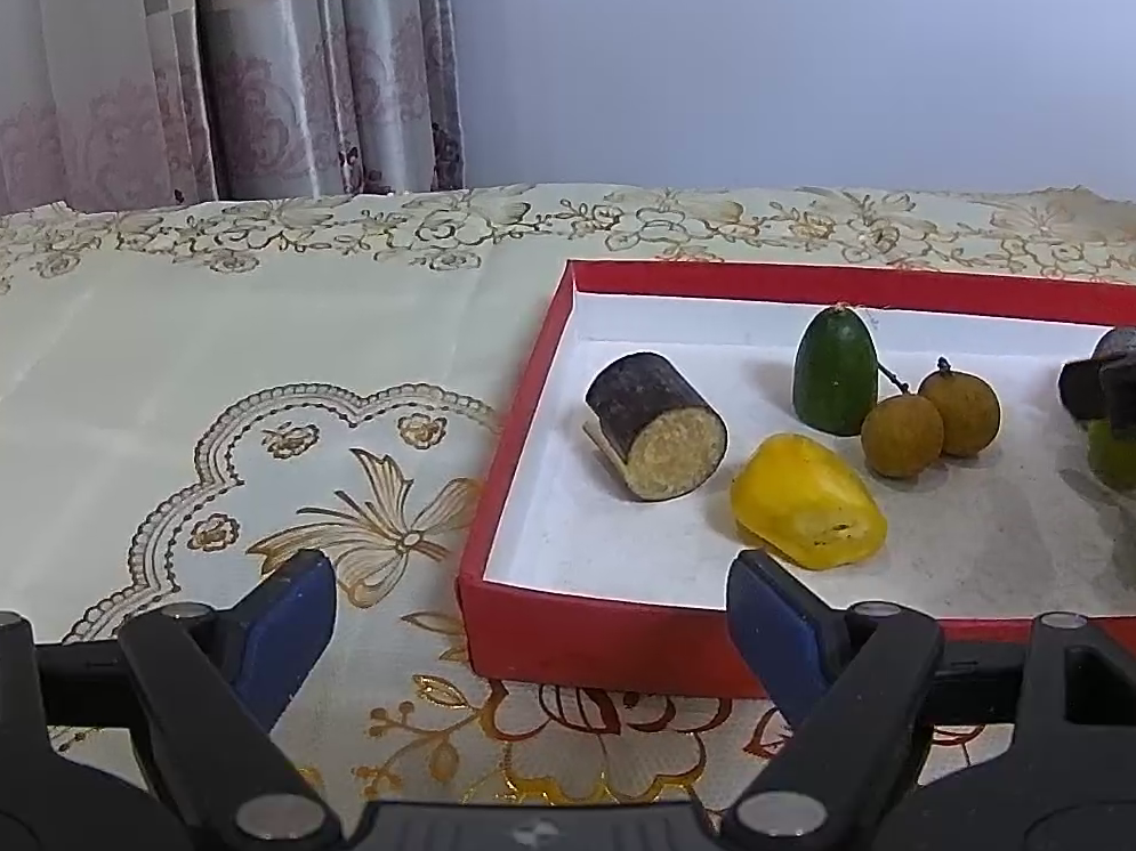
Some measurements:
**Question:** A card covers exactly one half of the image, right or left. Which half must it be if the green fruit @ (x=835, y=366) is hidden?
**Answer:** Right.

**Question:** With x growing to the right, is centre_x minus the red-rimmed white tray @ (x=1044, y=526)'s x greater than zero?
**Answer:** No.

